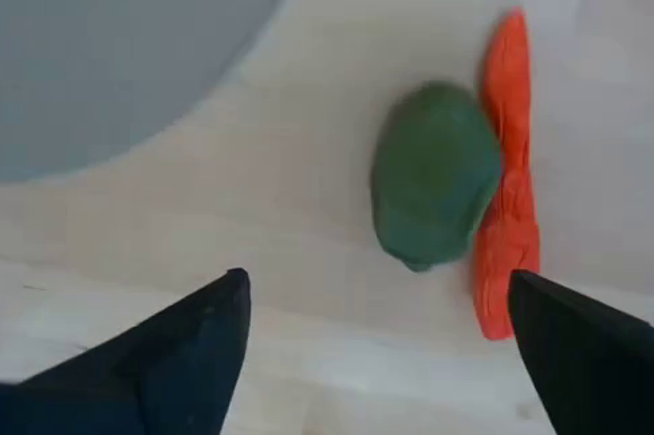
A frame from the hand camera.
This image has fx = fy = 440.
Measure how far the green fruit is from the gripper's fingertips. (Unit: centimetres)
about 5.8 cm

